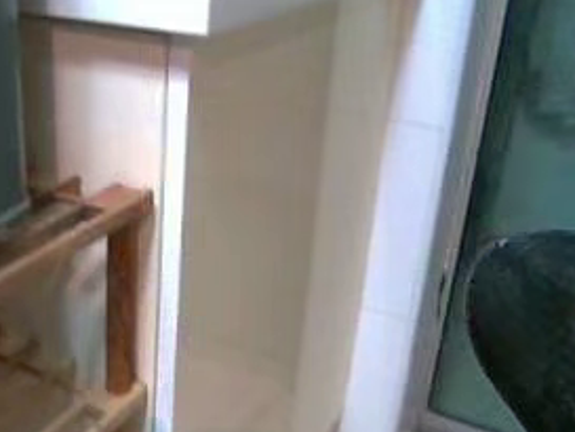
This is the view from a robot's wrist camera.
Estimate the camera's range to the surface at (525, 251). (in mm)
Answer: 97 millimetres
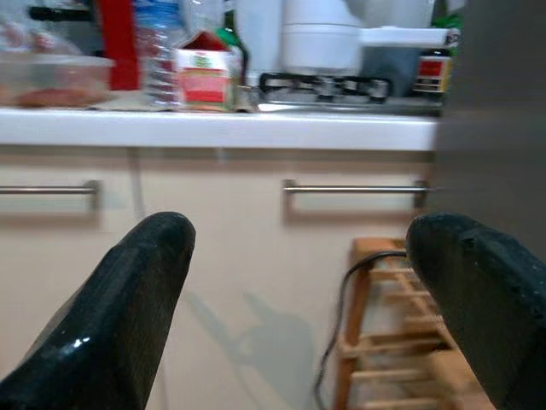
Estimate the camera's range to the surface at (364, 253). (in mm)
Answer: 476 millimetres
